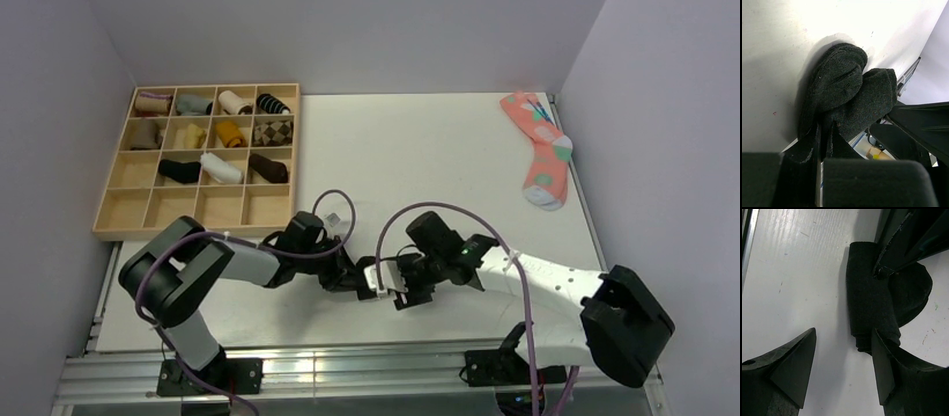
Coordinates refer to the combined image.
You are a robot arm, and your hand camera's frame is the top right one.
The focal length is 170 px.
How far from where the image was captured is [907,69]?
0.503 meters

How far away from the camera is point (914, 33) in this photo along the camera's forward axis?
12.74 inches

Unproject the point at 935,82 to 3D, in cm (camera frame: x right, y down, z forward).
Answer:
(33.4, -7.6, 64.9)

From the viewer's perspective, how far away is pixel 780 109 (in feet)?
0.332

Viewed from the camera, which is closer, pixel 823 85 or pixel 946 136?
pixel 823 85

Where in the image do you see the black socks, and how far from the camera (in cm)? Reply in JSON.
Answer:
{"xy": [845, 88], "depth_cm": 13.6}

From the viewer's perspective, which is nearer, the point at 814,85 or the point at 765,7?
the point at 765,7

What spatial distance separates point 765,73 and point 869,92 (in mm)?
94

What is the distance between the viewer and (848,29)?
120mm

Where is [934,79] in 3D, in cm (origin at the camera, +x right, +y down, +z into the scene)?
(32.9, -8.7, 64.5)

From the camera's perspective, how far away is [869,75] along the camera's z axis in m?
0.165

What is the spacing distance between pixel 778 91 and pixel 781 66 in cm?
1.5

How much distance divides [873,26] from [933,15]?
32.8 centimetres

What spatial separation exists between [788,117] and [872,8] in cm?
10.5

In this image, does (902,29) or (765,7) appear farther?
(902,29)

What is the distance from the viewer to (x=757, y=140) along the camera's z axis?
97 millimetres

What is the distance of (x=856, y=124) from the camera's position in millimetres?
149

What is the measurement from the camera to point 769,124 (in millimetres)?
99
